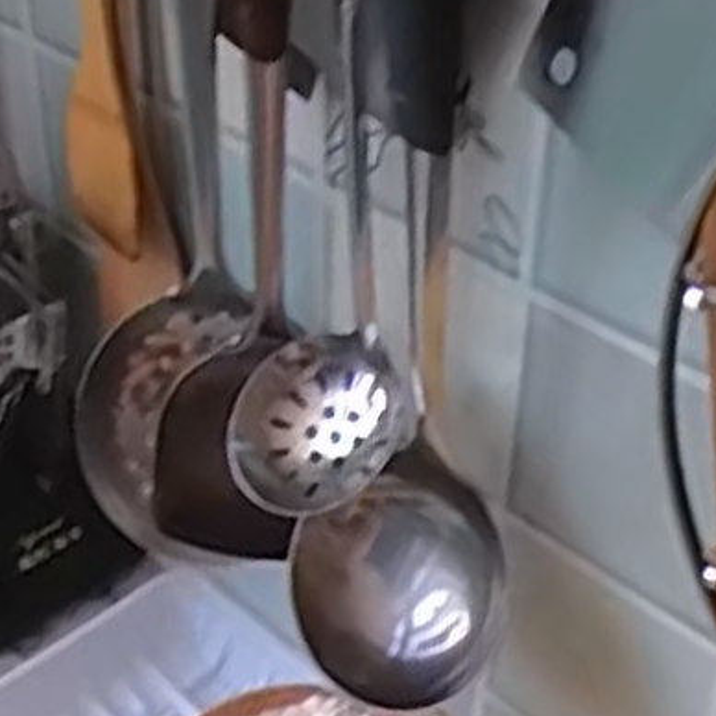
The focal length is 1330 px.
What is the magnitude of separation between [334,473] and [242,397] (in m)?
0.046

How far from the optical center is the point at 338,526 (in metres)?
0.502

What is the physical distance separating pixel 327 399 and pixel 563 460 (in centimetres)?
9.0

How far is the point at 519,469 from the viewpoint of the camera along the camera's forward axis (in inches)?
19.09

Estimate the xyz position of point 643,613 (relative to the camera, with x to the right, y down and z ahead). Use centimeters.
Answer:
(10.1, 9.1, 48.0)

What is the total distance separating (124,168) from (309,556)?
18.7 centimetres

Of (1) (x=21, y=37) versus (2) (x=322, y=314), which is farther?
(1) (x=21, y=37)

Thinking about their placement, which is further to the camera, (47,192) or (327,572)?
(47,192)

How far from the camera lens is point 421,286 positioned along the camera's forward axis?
0.424 metres

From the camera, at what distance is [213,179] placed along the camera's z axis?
48.7cm

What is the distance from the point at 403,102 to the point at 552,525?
0.594ft

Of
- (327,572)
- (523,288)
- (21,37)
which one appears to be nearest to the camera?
(523,288)

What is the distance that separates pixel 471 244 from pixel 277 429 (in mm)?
103

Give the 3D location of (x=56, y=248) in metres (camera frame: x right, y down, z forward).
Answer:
(-0.156, -0.057, 0.677)

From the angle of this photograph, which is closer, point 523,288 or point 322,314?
point 523,288

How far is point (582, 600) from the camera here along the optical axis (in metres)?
0.499

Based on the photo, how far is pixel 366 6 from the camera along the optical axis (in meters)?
0.399

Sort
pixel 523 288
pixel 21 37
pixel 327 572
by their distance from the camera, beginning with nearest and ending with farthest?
pixel 523 288 → pixel 327 572 → pixel 21 37

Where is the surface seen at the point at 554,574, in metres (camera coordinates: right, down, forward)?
(0.073, 0.081, 0.504)

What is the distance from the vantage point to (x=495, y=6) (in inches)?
15.73

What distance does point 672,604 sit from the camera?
47.4 centimetres

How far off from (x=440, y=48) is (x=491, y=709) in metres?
0.311

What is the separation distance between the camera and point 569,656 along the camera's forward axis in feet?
1.692
